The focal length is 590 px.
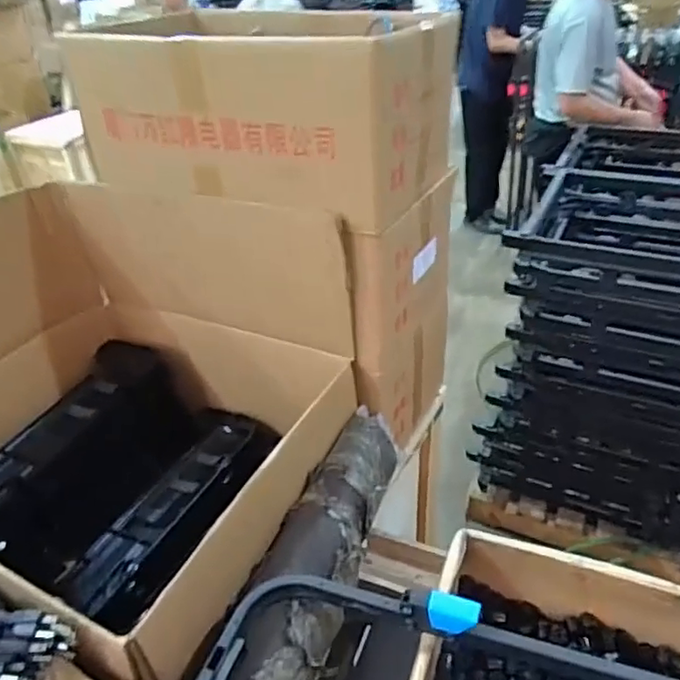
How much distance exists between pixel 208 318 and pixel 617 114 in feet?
6.66

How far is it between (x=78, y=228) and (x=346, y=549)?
0.77m

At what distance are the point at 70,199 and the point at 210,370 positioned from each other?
0.41 metres

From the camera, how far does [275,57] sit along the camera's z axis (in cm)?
76.9

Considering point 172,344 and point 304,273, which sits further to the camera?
point 172,344

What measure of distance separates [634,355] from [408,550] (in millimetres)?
751

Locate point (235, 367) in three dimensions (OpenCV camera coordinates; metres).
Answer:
(-0.205, 0.053, 1.164)

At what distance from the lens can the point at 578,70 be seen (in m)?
2.16

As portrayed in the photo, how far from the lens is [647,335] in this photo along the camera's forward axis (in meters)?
1.35

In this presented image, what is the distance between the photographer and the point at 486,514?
182.4cm

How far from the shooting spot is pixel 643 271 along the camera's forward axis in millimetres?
1278

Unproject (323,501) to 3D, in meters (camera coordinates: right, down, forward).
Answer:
(-0.024, 0.238, 0.867)

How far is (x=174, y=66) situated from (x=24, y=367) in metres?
0.64

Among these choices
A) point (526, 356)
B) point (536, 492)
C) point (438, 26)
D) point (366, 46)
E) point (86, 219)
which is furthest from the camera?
point (536, 492)

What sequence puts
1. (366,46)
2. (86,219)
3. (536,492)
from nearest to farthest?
(366,46)
(86,219)
(536,492)

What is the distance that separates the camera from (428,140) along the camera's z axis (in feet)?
3.12

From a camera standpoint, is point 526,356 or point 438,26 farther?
point 526,356

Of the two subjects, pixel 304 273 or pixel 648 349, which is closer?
pixel 304 273

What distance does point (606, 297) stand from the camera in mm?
1346

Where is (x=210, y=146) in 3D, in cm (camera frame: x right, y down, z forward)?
(-19.5, -29.0, 89.5)

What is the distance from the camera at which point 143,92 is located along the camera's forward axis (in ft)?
2.83

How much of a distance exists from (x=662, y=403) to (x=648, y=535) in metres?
0.43

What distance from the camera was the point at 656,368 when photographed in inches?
54.29
